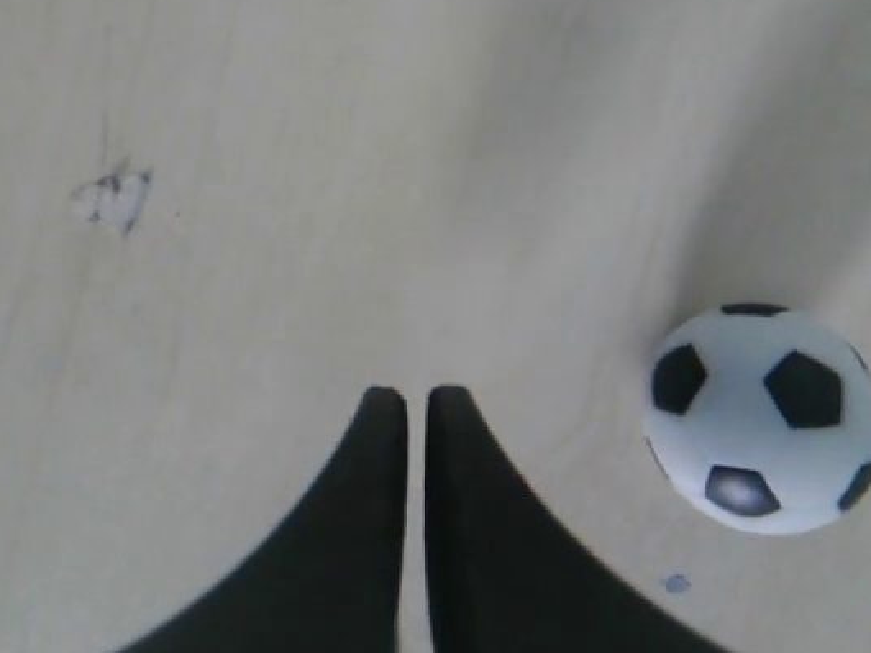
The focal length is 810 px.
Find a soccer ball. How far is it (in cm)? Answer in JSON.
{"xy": [763, 410], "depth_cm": 11.5}
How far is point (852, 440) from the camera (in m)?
0.115
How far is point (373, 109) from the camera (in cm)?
13.2
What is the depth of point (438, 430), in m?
0.101
